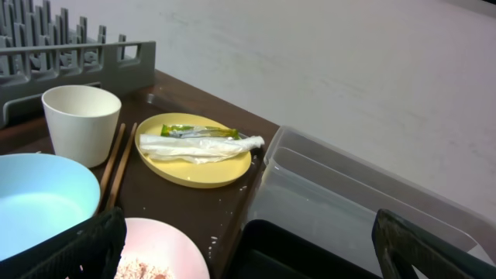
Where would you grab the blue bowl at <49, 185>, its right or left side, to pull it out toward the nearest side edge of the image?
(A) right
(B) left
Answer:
B
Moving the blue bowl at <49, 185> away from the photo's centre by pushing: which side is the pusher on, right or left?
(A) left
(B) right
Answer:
B
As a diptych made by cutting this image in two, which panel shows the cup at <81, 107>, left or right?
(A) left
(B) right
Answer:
A
